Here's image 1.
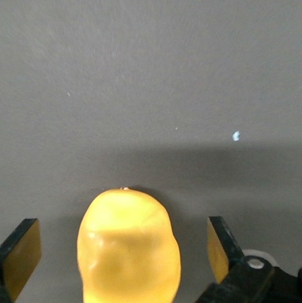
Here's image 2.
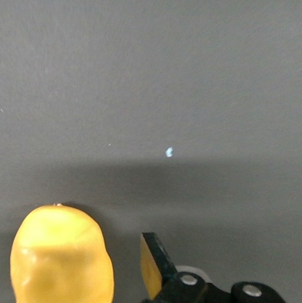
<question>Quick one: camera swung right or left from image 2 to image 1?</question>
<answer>left</answer>
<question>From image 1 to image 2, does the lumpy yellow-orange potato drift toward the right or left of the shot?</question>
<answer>left</answer>
